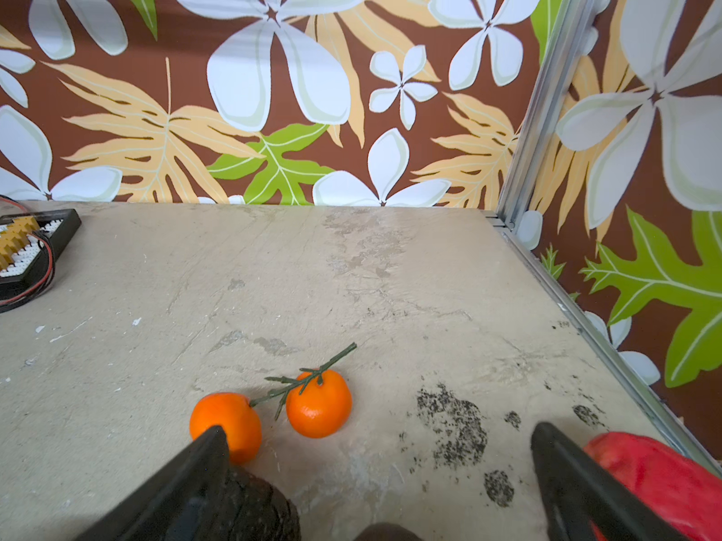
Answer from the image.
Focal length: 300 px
Tell which is farther away: point (605, 368) or point (76, 491). point (605, 368)
how much behind point (280, 429) is point (263, 142)
Use mm. approx. 246 millimeters
Can you tell how far the oranges at (318, 405) is from the camera? Use mm. approx. 194 millimeters
How much is the distance from point (76, 491) to the oranges at (318, 405)? Use mm. approx. 140 millimeters
I want to know how far point (79, 428) is from point (280, 429). Use mm. approx. 128 millimeters
Which is more close to camera, point (79, 428) or point (444, 245)? point (79, 428)
How far into the scene is point (634, 31), counting from the camera? Use mm. approx. 310 millimeters
So how far is point (263, 142) from point (634, 31)? Use mm. approx. 465 millimeters
